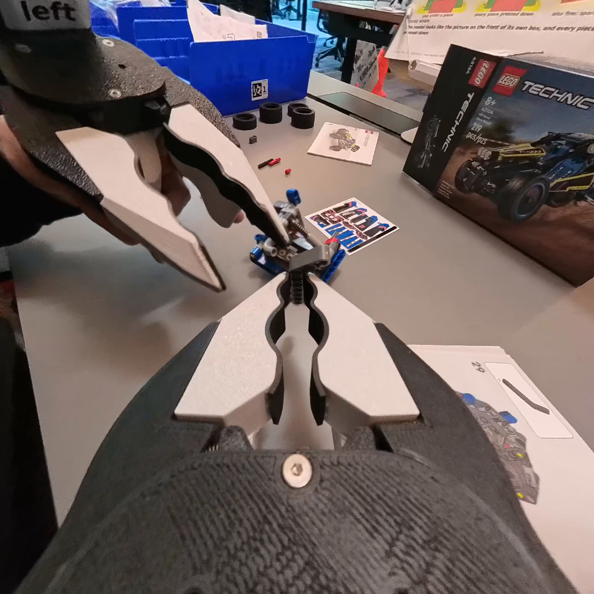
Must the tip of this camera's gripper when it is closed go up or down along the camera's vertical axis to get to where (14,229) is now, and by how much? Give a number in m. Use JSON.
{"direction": "up", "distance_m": 0.038}

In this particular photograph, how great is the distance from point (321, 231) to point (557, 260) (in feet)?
0.808

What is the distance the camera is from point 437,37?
1.159 ft

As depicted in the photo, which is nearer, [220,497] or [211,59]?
[220,497]

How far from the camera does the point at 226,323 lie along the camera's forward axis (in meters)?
0.093

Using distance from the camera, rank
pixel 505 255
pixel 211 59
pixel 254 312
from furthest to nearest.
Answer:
pixel 211 59
pixel 505 255
pixel 254 312

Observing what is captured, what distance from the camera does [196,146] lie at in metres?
0.142

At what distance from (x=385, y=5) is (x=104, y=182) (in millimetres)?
2196

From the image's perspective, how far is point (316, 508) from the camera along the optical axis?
0.045 meters

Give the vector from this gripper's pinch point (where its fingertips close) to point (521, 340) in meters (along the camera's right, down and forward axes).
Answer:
(0.193, 0.052, 0.061)

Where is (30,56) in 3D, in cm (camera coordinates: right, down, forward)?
(-13.0, -11.7, 12.1)

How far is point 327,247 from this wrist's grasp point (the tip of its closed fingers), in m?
0.038

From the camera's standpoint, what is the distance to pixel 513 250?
0.287m

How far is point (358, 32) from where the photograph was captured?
5.541 ft

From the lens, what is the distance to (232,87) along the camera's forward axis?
0.456m

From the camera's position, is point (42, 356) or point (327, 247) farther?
point (42, 356)

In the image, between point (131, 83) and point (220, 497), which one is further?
point (131, 83)

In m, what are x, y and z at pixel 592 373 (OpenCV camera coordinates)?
(0.236, 0.061, 0.199)

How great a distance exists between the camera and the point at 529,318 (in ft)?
0.749

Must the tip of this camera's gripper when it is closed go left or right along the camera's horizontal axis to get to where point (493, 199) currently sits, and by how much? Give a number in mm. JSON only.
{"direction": "right", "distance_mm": 226}

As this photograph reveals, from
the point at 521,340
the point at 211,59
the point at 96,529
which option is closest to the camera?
the point at 96,529

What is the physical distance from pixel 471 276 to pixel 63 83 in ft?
1.096

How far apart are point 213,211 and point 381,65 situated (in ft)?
11.455

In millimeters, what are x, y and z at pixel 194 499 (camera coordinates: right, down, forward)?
(-19, 37, 46)

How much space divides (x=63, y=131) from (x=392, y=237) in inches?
10.95

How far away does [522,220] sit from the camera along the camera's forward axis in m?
0.271

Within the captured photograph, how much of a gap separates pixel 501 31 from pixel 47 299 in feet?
1.894
